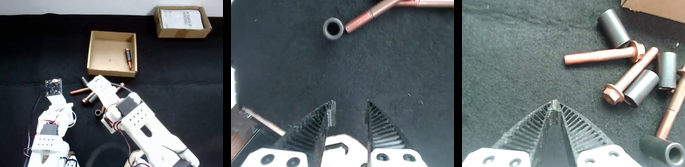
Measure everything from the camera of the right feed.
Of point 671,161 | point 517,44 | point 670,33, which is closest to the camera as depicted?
point 671,161

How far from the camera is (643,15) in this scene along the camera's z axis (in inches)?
6.79

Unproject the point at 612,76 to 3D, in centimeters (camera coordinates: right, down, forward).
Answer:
(4.1, -0.5, 15.5)

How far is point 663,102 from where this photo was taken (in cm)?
15.9

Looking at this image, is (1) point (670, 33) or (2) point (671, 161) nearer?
(2) point (671, 161)

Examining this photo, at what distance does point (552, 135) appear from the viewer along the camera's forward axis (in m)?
0.136

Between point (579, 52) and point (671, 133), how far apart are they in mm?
120

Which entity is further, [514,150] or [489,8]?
[489,8]

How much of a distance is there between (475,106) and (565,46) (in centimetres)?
9.3

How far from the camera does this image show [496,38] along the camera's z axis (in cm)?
14.2

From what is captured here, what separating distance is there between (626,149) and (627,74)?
0.069 meters

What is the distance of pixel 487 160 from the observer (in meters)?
0.071

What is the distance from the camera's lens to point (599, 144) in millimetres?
84

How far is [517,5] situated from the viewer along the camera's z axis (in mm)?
150

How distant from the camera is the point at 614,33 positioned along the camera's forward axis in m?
0.148

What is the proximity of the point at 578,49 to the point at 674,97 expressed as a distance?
0.339ft

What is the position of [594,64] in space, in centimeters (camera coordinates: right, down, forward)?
(2.4, -1.6, 15.4)

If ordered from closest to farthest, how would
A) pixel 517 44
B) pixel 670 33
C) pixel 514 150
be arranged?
1. pixel 514 150
2. pixel 517 44
3. pixel 670 33

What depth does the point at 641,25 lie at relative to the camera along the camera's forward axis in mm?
170

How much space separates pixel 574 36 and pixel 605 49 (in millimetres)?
34

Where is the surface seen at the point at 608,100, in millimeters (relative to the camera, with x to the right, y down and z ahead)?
(35, 17, 142)

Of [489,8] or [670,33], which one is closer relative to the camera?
[489,8]

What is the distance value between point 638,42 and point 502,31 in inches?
5.29
